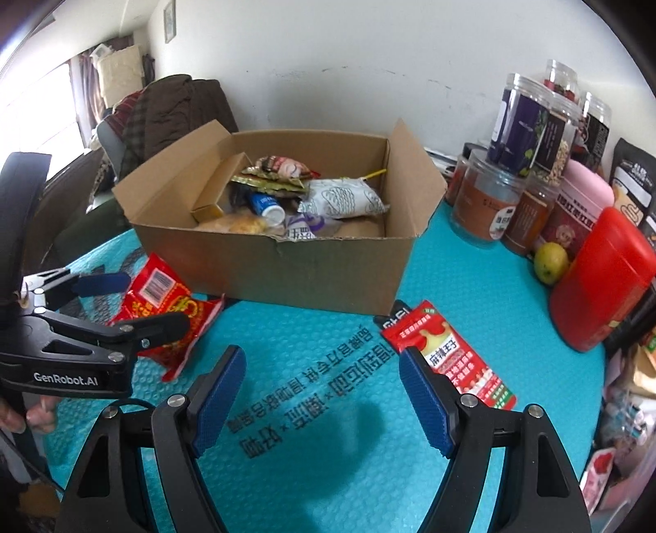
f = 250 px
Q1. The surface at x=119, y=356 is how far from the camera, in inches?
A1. 2.9 inches

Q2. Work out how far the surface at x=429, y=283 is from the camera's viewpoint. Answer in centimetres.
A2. 24.2 centimetres

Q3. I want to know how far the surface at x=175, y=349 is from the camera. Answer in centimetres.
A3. 15.5 centimetres

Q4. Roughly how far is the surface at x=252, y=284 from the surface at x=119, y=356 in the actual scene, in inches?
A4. 5.1 inches

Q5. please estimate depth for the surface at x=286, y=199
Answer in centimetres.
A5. 28.4 centimetres

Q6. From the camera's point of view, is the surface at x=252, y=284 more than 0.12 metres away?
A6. yes

